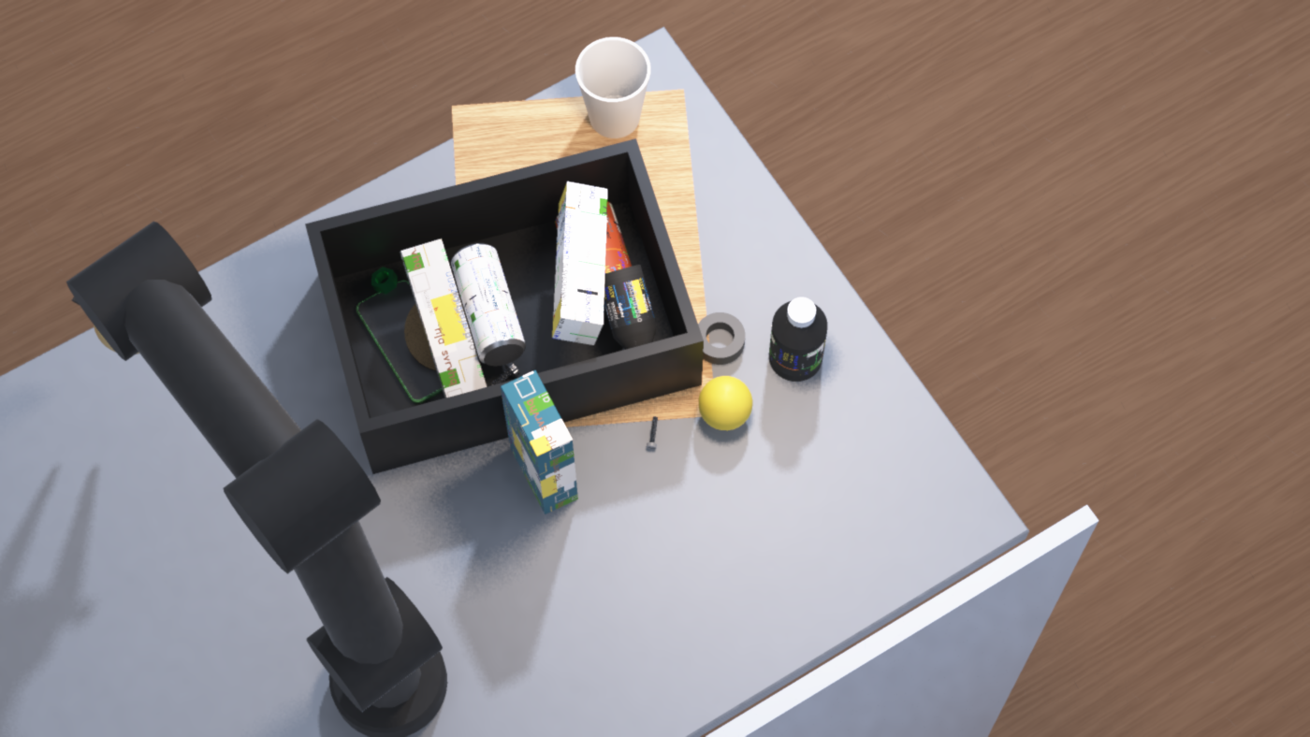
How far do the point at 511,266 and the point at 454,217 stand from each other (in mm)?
96

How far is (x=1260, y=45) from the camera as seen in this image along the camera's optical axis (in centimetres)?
379.5

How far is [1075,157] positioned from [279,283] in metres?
1.60

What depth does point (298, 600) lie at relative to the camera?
244.4 cm

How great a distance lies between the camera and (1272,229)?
3654 mm

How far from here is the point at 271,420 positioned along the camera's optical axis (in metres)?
1.99

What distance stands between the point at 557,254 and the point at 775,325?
252 millimetres

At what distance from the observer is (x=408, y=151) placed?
371.7 centimetres

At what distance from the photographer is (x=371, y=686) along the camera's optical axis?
223.2 cm

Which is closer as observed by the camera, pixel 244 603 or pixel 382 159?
pixel 244 603

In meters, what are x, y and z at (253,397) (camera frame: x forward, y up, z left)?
(2.013, -0.026, 0.357)

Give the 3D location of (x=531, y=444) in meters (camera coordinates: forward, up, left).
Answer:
(2.329, -0.078, 0.128)

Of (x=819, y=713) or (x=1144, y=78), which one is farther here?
(x=1144, y=78)

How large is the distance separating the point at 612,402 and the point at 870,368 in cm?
29.5

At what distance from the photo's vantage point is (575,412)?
2512 millimetres

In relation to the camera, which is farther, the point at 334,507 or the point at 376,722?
the point at 376,722

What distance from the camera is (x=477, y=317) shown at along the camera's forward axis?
98.07 inches
